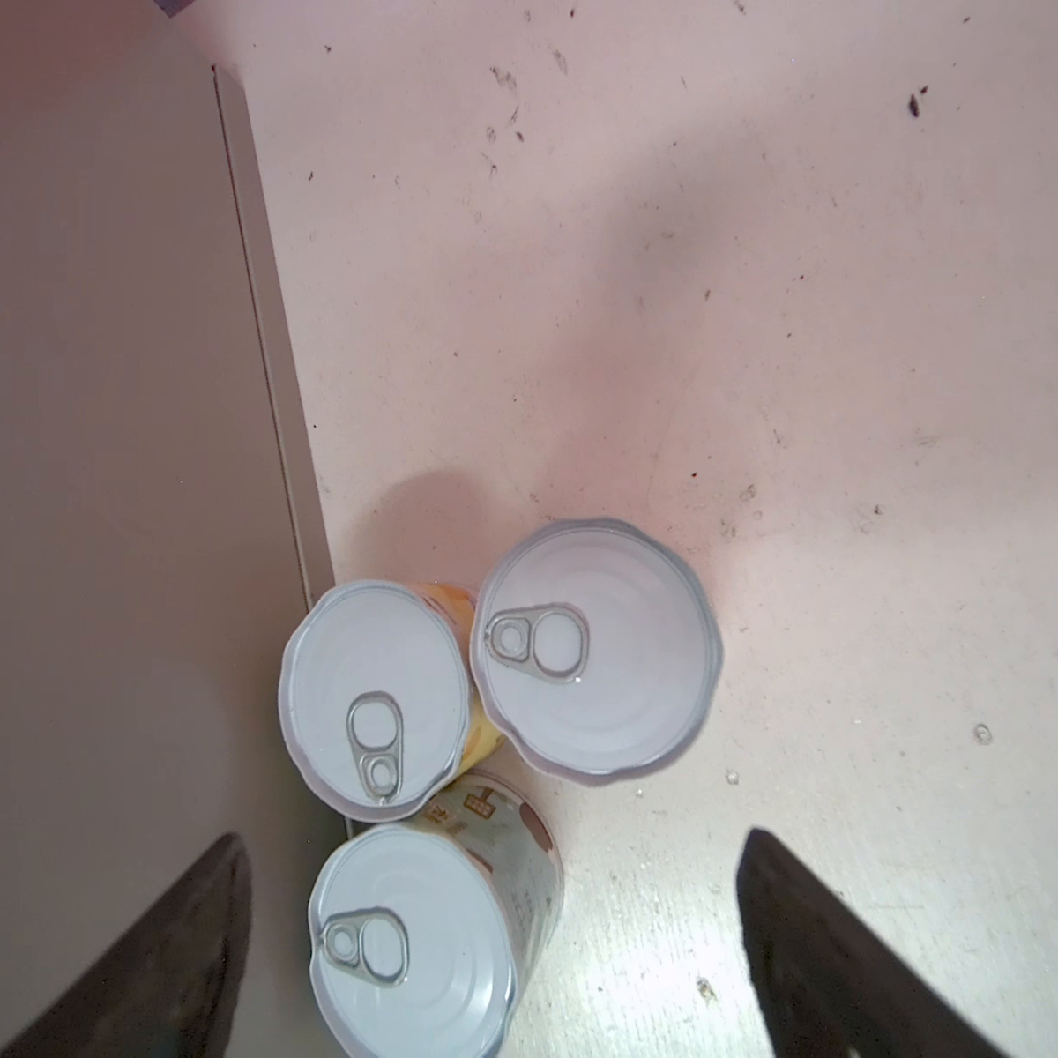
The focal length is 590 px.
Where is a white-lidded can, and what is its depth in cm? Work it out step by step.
Location: (598, 648)
Opposite edges: (481, 690), (710, 609)
Size in the image = √((710 − 481)² + (690 − 609)²) = 243 px
Physical size ≈ 7.3 cm
Depth = focal length × physical size / size in the image = 590 × 7.3 / 243 = 17.7 cm
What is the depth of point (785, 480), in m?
0.218
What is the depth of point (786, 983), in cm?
8.0
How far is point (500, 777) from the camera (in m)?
0.245
